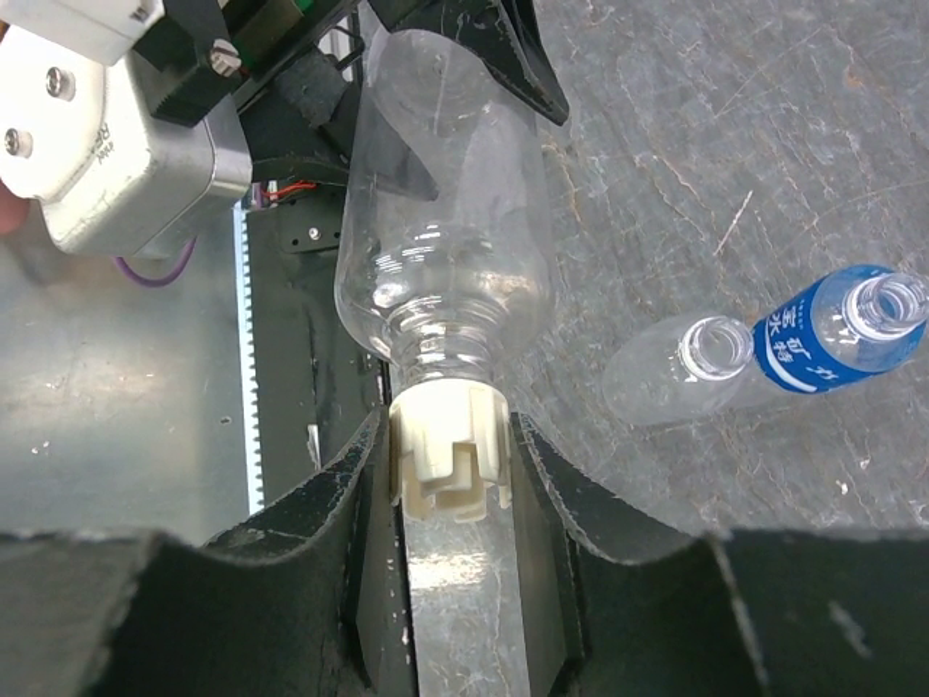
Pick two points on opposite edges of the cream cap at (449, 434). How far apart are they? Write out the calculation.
Physical span ≈ 3.3 cm
Edge pixels: (448, 379), (452, 515)
Span in the image = sqrt((452 - 448)^2 + (515 - 379)^2) = 136 px
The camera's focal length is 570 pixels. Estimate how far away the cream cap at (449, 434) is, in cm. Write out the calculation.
Depth = focal length * physical span / span in the image = 570 * 3.3 / 136 = 13.8 cm
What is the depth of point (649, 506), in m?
0.453
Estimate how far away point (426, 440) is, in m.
0.135
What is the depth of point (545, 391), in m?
0.479
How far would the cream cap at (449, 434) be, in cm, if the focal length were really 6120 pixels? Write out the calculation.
Depth = focal length * physical span / span in the image = 6120 * 3.3 / 136 = 148.5 cm
